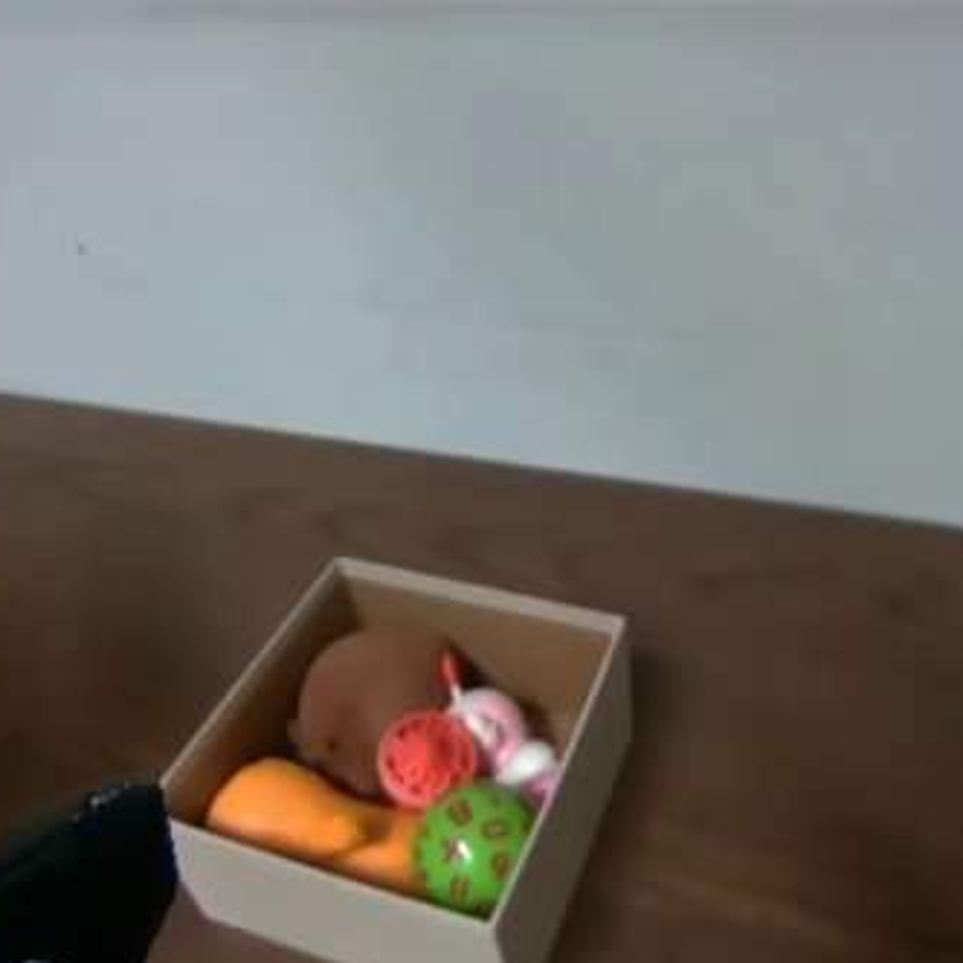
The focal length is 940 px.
Tell me how much farther the gripper must advance to line up with the green ball seen at x=480, y=822.
a. 630 millimetres b. 412 millimetres c. 269 millimetres
-> c
What distance is the brown plush seen at x=375, y=680 from the robot's fingertips?
a. 446 millimetres b. 295 millimetres
-> a
State the lateral offset of the green ball seen at x=480, y=822 with respect to the gripper tips.
a. 59 millimetres to the right b. 59 millimetres to the left
-> b
